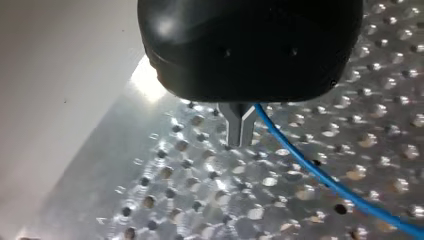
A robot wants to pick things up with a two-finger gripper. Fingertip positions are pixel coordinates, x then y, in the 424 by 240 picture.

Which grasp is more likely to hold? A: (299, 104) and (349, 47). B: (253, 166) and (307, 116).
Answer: B

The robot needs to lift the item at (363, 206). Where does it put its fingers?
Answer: [[259, 124], [377, 229]]

